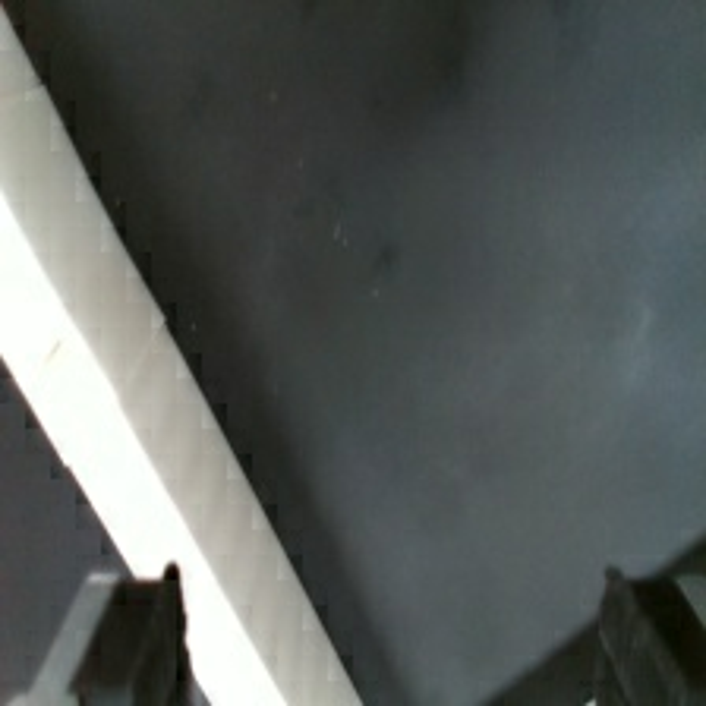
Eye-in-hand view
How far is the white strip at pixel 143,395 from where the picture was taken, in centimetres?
about 14.3 centimetres
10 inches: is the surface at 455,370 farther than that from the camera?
nope
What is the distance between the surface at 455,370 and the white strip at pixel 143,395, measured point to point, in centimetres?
about 9.3 centimetres
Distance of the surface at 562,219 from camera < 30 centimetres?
yep
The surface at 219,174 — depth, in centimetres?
about 14.8 centimetres
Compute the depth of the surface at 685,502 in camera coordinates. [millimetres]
about 162 millimetres
